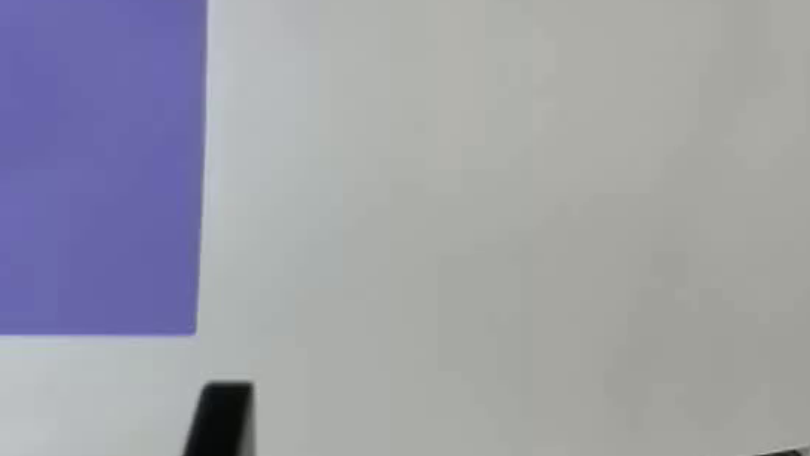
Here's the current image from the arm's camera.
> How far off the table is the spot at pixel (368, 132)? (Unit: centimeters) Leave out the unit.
0.0
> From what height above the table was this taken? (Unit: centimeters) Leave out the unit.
62.8
